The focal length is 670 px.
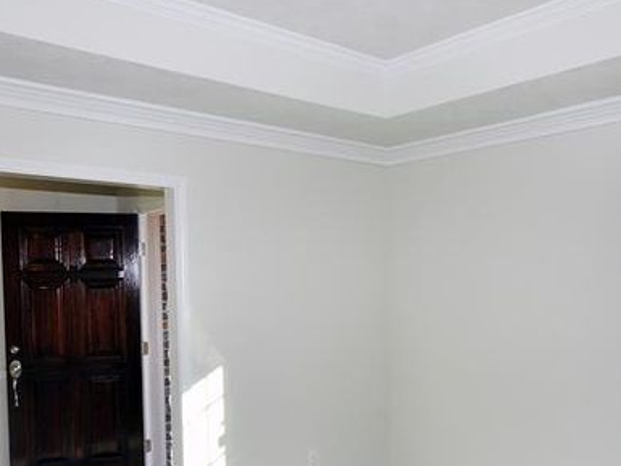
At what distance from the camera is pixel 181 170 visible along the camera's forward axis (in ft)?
12.9

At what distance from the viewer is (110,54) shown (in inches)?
117

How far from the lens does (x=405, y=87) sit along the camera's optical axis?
3815mm

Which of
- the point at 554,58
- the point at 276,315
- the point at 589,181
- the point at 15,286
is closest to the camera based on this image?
the point at 554,58

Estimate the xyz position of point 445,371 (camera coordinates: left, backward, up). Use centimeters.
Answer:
(-94, -444, -96)

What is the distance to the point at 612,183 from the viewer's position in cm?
354

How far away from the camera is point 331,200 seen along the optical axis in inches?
181

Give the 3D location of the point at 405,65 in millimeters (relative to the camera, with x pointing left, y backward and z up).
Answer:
(-543, -3779, 921)

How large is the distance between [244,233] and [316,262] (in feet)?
1.95

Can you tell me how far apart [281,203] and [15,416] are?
8.56ft

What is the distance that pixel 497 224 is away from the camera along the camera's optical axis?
4.12 metres

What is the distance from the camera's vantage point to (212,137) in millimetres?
4048

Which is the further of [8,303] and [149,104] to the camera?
[8,303]

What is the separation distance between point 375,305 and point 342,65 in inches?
72.1

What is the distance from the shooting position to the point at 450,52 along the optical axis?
3.52 metres

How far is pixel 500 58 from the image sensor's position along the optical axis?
3.29 m

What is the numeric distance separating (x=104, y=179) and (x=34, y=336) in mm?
2027

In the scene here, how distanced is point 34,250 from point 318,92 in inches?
108

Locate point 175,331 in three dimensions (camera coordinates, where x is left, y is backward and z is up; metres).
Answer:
(0.78, -3.91, -0.58)

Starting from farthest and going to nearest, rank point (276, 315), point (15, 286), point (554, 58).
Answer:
point (15, 286) → point (276, 315) → point (554, 58)

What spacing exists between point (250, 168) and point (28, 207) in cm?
213

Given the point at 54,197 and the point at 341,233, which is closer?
the point at 341,233

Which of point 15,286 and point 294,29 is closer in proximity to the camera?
point 294,29
